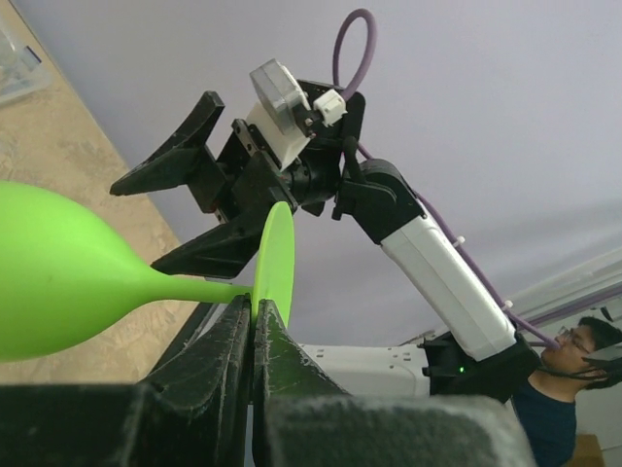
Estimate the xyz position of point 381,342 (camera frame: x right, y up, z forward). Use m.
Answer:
(0.139, -0.219, 0.848)

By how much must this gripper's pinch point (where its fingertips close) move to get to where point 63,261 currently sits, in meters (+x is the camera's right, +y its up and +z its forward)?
(-0.056, 0.017, -0.025)

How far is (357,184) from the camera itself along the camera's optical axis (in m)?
0.396

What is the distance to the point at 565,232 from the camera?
2.515 ft

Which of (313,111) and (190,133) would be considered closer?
(313,111)

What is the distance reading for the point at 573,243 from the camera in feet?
2.536

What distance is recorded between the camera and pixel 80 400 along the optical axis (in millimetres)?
31

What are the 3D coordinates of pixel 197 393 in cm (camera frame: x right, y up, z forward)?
(-1.9, -2.7, 6.8)

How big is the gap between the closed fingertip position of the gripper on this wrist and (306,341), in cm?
74.5

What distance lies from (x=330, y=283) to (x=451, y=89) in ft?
1.311

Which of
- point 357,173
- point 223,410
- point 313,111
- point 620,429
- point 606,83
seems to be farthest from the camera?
point 620,429

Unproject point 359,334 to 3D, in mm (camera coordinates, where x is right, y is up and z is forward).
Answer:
(95, -202, 847)

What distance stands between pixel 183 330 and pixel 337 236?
320mm

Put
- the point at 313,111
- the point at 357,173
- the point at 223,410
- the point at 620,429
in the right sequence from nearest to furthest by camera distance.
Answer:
the point at 223,410 < the point at 313,111 < the point at 357,173 < the point at 620,429

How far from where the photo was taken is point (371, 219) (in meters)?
0.414

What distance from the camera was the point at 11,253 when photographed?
0.115 metres

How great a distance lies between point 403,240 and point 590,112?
48.5cm

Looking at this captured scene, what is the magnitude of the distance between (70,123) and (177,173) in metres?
0.386

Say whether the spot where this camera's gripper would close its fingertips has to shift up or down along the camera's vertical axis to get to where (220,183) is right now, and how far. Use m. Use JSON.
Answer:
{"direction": "up", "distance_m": 0.071}

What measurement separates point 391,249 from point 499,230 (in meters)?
0.427

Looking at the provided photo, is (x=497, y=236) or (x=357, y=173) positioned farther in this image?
(x=497, y=236)

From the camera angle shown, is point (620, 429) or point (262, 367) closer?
point (262, 367)

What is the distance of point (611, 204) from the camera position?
2.440 ft

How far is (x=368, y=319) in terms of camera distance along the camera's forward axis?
2.730 ft

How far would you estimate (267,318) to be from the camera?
118 mm

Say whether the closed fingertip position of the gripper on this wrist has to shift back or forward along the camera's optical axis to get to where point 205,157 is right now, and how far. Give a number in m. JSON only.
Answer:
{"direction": "forward", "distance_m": 0.231}

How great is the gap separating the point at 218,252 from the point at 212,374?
260mm
